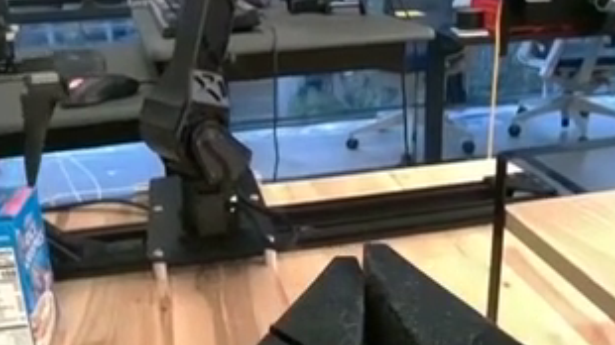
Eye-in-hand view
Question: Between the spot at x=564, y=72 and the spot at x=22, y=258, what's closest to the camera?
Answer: The spot at x=22, y=258

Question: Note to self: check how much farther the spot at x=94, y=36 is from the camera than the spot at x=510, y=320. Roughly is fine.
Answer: 249 cm

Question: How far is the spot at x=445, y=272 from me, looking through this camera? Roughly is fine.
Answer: 61 cm

